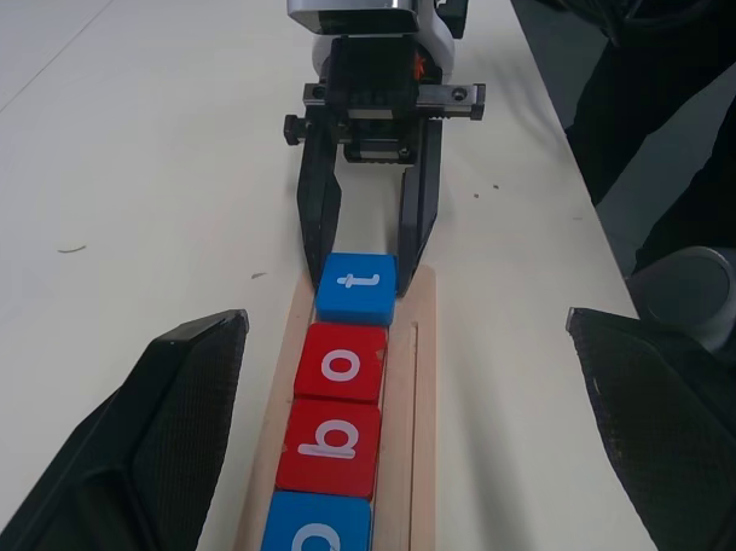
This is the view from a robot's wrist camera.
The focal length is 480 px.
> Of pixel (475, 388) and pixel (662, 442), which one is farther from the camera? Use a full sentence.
Between pixel (662, 442) and pixel (475, 388), the greater distance from the camera belongs to pixel (475, 388).
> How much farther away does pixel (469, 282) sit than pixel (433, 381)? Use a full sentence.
The extra depth of pixel (469, 282) over pixel (433, 381) is 33 millimeters.
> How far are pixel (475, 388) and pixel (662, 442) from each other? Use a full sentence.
The direct distance between pixel (475, 388) and pixel (662, 442) works out to 112 millimeters.
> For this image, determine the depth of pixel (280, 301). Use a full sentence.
Looking through the camera, pixel (280, 301) is about 217 millimeters away.
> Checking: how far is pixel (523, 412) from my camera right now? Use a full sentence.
From where the picture was taken, pixel (523, 412) is about 174 millimeters away.
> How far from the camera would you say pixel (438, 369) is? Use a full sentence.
The picture puts pixel (438, 369) at a depth of 189 millimeters.
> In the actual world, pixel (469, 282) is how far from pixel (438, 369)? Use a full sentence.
The actual distance between pixel (469, 282) and pixel (438, 369) is close to 47 millimeters.
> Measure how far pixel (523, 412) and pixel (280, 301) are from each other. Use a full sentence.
Between pixel (523, 412) and pixel (280, 301), the distance is 113 millimeters.
